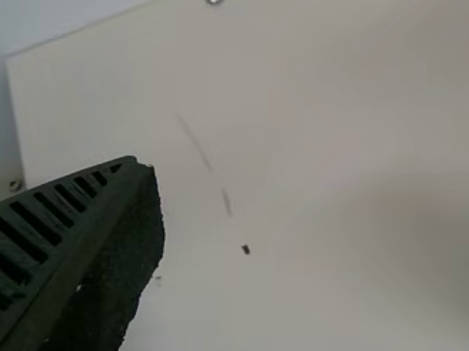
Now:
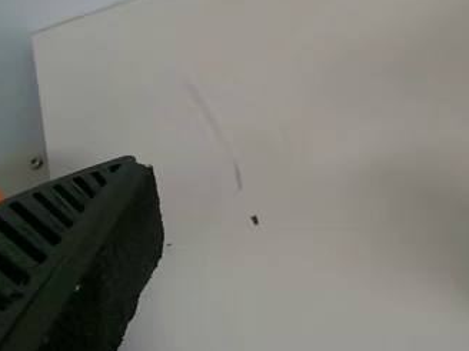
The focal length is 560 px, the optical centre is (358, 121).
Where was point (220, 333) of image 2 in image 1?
out of view
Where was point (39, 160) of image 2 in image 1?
[18, 182]
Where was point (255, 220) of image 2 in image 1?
[245, 249]
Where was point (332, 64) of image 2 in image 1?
[319, 82]
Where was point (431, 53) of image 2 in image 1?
[420, 68]
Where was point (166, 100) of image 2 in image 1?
[149, 123]
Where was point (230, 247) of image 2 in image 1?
[221, 276]
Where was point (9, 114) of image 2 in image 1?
out of view
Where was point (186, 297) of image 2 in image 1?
[177, 330]
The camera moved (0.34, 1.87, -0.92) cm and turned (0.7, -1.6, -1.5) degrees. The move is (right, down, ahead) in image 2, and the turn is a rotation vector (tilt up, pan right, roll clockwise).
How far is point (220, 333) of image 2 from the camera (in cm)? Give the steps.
Same point in image 1: out of view, so can't triangulate
Depth by eye ≈ 33.8 cm
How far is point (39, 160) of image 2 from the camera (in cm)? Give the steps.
Same point in image 1: (18, 182)
Lens distortion: too large to triangulate
Depth by eye ≈ 57.3 cm
